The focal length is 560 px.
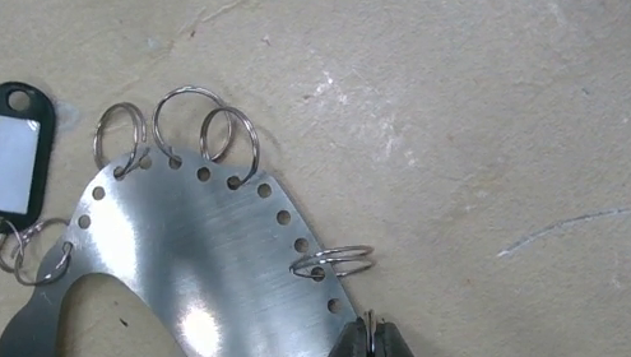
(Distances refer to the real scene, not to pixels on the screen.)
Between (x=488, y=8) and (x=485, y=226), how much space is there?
60mm

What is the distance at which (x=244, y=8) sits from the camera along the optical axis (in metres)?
0.176

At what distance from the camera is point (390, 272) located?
15.3 cm

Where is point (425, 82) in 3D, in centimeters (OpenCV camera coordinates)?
(3.1, -2.7, 15.6)

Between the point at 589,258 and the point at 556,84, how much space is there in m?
0.047

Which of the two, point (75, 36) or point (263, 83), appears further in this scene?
point (75, 36)

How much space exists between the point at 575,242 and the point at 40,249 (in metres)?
0.166

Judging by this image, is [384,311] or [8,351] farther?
[8,351]

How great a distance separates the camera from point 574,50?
14.5cm

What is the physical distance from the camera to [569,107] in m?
0.144

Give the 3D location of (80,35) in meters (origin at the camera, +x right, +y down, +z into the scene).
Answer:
(-0.075, -0.046, 0.193)

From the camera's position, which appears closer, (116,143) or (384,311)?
(384,311)

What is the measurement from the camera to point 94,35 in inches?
7.52

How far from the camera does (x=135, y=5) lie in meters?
0.187

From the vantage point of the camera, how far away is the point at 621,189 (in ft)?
0.450

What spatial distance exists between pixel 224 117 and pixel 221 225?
0.107 ft

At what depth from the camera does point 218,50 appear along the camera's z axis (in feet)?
0.580
